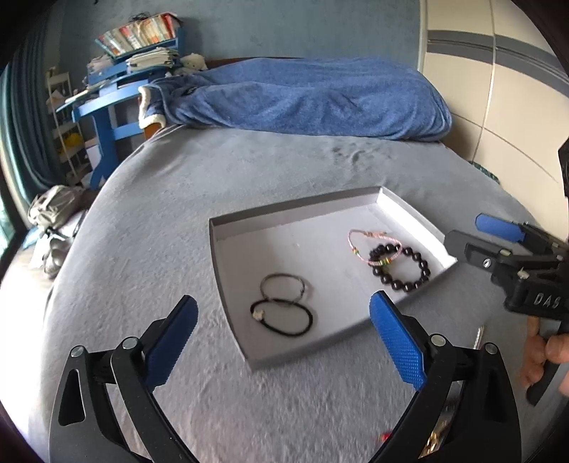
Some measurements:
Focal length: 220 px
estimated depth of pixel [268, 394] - 15 centimeters
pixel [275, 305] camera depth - 22 centimeters
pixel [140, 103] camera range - 60 centimeters
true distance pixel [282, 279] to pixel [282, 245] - 6 centimeters
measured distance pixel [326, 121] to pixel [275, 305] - 77 centimeters
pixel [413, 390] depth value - 14 centimeters
